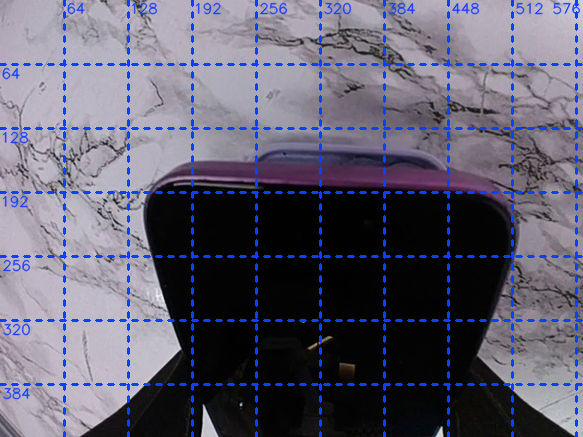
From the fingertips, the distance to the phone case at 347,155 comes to 76 mm.
